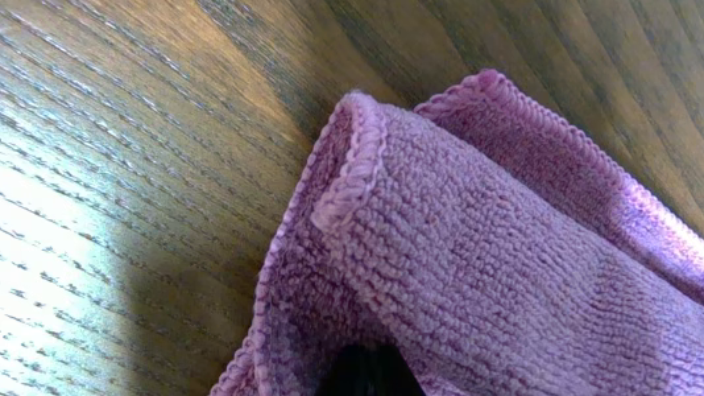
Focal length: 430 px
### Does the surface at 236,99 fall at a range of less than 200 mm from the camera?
yes

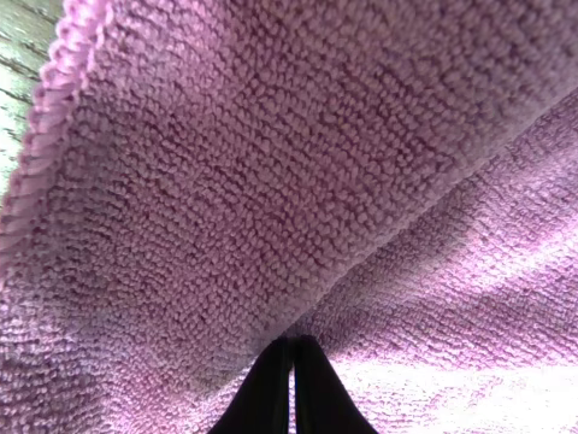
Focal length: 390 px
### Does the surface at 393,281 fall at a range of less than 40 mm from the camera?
no

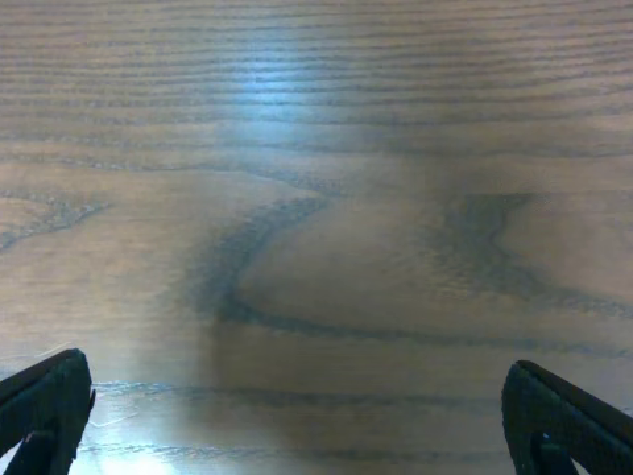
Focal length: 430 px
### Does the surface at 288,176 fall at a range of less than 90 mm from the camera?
no

